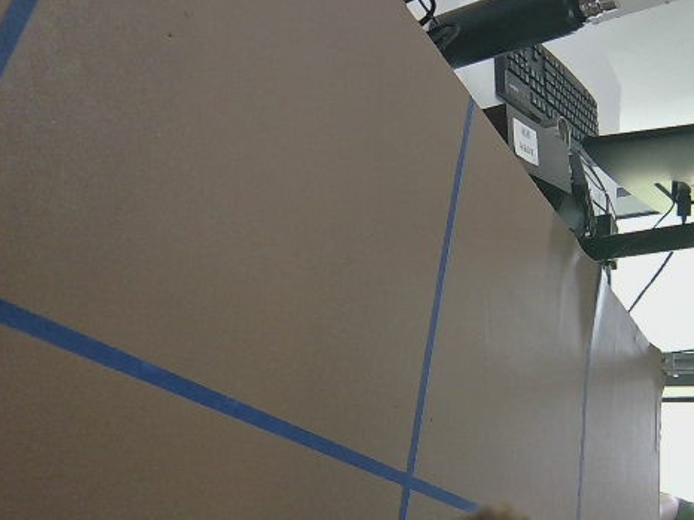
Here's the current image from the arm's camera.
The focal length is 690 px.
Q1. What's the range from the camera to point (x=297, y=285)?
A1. 47.6 centimeters

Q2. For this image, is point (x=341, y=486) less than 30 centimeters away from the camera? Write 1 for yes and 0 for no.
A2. 0

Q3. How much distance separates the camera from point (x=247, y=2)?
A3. 46.8 centimeters

